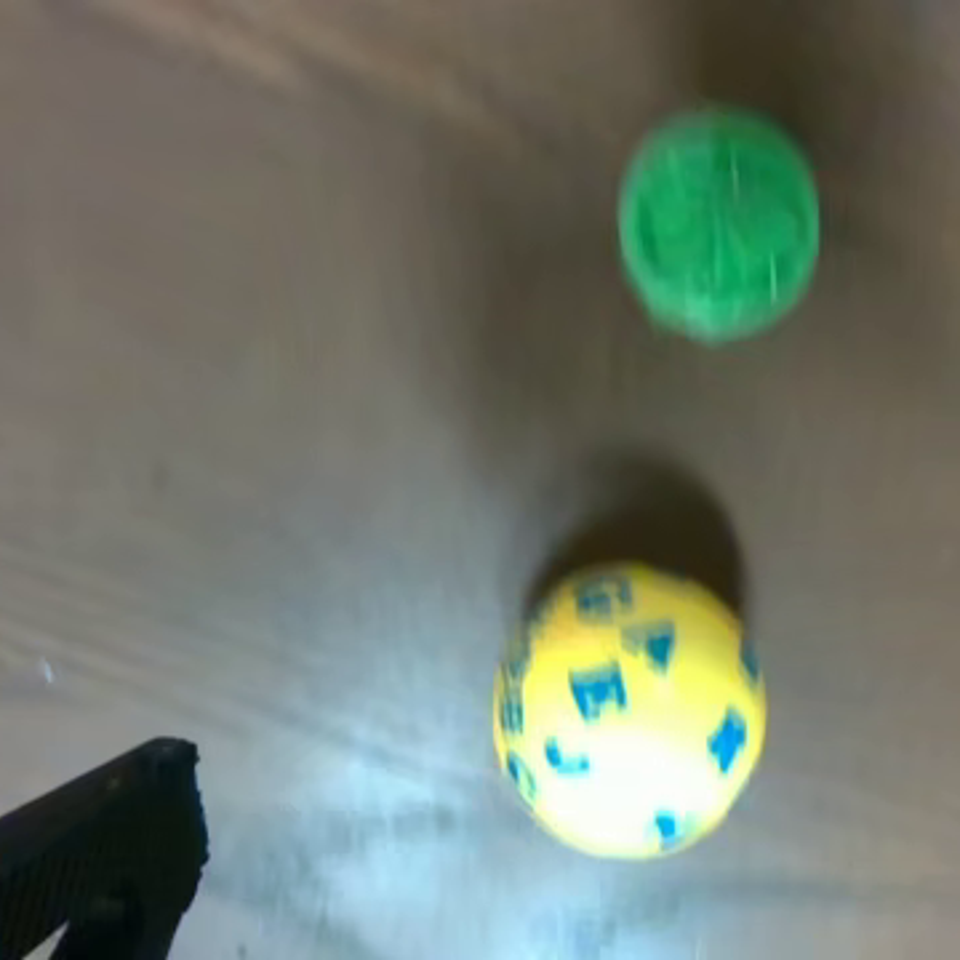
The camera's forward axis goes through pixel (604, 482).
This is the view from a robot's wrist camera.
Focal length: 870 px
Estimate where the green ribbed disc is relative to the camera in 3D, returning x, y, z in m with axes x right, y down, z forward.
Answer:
0.029, -0.072, 0.220
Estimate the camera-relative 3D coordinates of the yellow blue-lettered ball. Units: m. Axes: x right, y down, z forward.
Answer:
0.005, 0.044, 0.183
